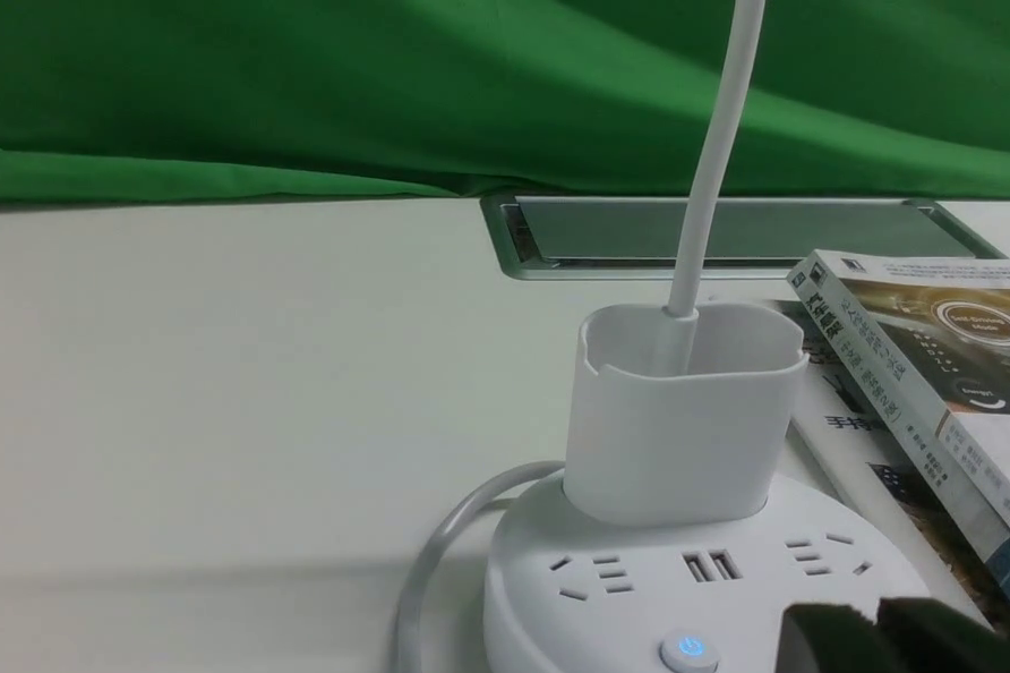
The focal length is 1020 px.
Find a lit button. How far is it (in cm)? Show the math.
Position in the image: (690, 654)
Edge pixels: (659, 648), (719, 660)
Size in the image = √((719 - 659)² + (660 - 648)²) = 61 px
Actual size ≈ 1.6 cm
Depth = focal length · actual size / size in the image = 1020 · 1.6 / 61 = 26.8 cm
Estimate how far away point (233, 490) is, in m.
0.375
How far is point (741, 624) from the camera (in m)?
0.286
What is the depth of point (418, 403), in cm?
42.9
